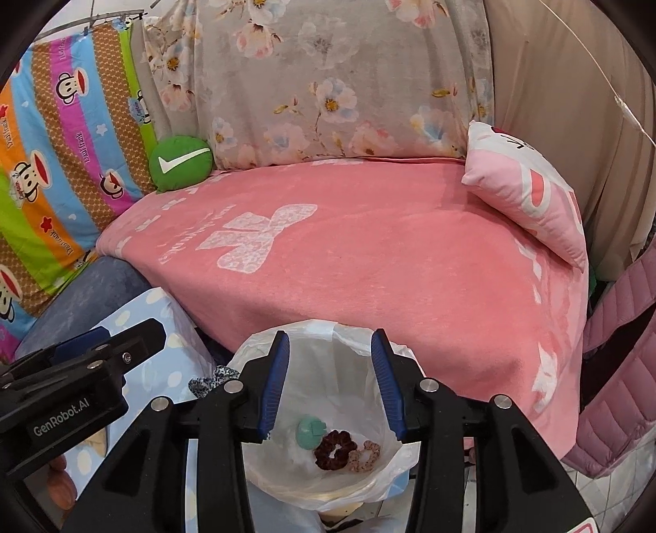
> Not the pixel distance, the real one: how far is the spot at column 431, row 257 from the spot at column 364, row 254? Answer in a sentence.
The spot at column 431, row 257 and the spot at column 364, row 254 sit about 11.5 cm from each other.
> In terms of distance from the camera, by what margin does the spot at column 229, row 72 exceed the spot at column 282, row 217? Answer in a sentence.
The spot at column 229, row 72 is farther from the camera than the spot at column 282, row 217 by 13.5 cm.
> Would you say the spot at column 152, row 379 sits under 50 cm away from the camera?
Yes.
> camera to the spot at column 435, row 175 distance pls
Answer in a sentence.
The spot at column 435, row 175 lies at roughly 66.5 cm from the camera.
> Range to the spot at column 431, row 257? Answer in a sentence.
The estimated depth of the spot at column 431, row 257 from the camera is 40.1 cm.
